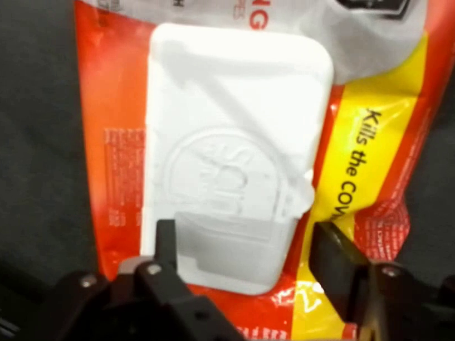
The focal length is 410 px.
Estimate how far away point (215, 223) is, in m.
0.173
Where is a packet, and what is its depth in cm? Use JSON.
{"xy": [392, 39], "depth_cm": 13.4}
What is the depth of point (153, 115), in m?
0.160
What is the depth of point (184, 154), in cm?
16.3
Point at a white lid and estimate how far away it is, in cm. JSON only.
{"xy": [239, 84], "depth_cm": 15.0}
